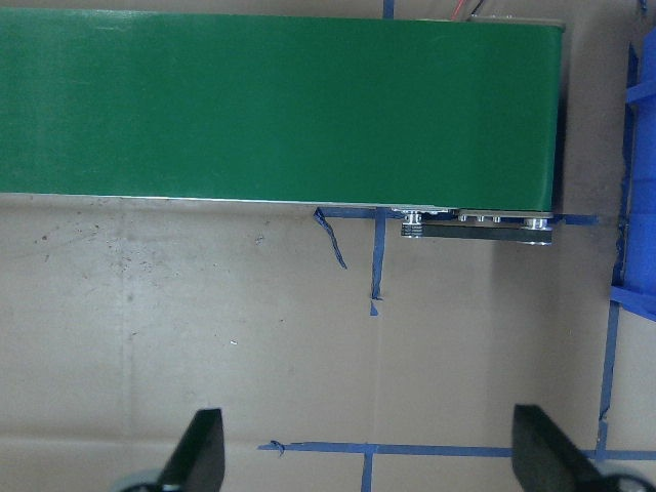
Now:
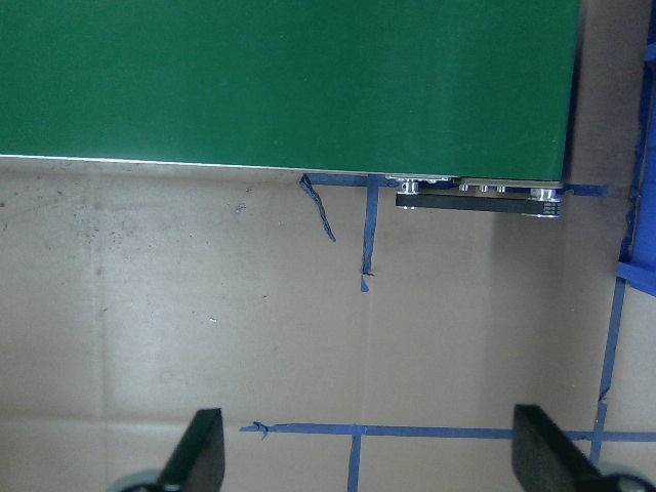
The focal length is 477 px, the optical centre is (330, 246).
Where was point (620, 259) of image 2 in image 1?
[613, 284]
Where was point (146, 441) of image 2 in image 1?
hidden
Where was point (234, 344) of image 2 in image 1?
[253, 366]
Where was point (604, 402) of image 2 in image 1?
[604, 421]
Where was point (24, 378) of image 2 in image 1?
[58, 398]
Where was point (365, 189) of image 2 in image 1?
[373, 220]
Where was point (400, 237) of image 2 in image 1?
[406, 264]
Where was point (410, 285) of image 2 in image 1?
[416, 309]
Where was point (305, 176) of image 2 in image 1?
[319, 210]
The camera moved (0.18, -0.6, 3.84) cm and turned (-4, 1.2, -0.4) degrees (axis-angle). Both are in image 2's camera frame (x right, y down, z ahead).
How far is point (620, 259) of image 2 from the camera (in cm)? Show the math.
Same point in image 1: (613, 284)
Lens distortion: small
Corrected for the turn = (613, 284) rotated by (4, -1.2, 0.4) degrees = (599, 252)
Parallax in x = 599 - 620 = -21 px
Pixels from centre = 599 - 330 = 269 px
Depth = (focal length * move right - pixels from centre * move ahead) / parallax = (477 * 0.18 - 269 * 3.84) / (-21) = (85.86 - 1032.96) / (-21) = -947.1 / (-21) = 45.1 cm
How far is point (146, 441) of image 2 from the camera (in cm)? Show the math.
Same point in image 1: hidden, so can't triangulate
Depth by eye ~ 46.2 cm
